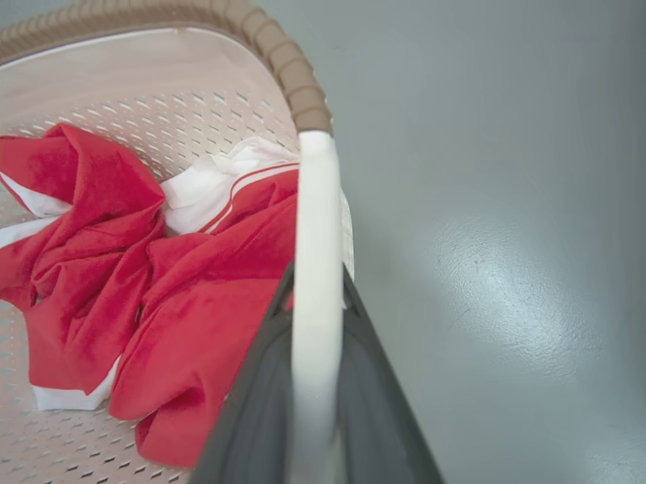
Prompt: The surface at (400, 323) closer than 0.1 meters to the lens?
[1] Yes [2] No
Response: 2

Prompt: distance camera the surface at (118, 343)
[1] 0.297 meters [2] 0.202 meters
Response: 2

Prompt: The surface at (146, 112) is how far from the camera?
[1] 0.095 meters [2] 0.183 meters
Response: 2

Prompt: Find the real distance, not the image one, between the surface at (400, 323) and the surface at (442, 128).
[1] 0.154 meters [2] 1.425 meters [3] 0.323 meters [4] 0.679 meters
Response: 1

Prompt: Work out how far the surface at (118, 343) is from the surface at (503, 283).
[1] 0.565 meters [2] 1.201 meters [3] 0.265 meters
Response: 3

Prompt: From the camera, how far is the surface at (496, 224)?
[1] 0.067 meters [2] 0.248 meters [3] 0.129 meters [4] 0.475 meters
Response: 2

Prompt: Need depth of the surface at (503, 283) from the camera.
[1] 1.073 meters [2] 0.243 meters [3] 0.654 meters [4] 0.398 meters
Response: 2

